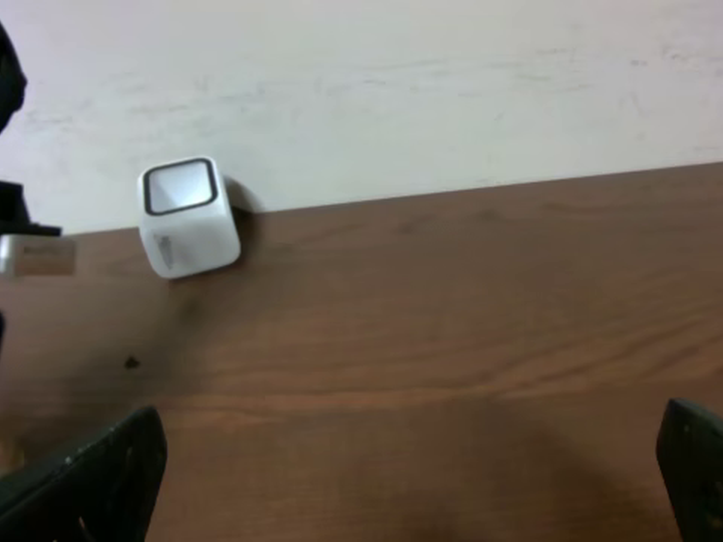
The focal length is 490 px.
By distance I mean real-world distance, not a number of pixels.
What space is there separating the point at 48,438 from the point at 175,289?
0.181 m

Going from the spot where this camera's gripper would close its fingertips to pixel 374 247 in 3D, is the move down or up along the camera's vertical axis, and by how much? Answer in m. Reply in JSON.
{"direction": "up", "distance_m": 0.059}

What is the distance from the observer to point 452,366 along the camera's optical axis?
345 millimetres

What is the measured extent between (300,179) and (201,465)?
0.374 metres

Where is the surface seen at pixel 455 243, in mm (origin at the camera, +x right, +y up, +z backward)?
(97, 28, -492)

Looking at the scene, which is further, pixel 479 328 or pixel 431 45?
pixel 431 45

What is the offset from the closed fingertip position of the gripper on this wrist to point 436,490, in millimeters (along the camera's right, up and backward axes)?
(33, -87, -173)

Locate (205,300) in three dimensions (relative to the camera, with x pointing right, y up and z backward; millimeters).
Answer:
(-147, -28, -479)

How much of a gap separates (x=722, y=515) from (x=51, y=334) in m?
0.529

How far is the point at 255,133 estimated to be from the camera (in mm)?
579

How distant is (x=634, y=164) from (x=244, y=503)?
557 millimetres

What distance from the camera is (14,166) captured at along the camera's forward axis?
620mm

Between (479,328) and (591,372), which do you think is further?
(479,328)

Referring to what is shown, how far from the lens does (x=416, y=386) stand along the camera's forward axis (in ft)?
1.096

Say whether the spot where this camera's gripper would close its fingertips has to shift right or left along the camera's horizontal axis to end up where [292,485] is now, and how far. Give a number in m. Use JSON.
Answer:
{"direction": "left", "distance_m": 0.048}

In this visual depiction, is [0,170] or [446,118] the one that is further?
[0,170]

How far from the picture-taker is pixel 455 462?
279mm

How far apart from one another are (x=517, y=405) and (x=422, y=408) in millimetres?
61

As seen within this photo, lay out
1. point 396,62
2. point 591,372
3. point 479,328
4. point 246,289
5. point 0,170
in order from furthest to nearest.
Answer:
point 0,170 > point 396,62 > point 246,289 > point 479,328 > point 591,372

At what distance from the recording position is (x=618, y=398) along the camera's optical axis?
0.293 metres

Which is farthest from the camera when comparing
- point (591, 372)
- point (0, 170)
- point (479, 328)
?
point (0, 170)

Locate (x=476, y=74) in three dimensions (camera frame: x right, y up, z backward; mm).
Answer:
(127, 217, -527)

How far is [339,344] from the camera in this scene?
390mm

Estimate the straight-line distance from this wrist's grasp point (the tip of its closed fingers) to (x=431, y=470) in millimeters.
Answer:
203

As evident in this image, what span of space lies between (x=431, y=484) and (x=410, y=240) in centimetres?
28.7

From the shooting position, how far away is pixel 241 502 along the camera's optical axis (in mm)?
287

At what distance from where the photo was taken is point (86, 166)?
0.613 metres
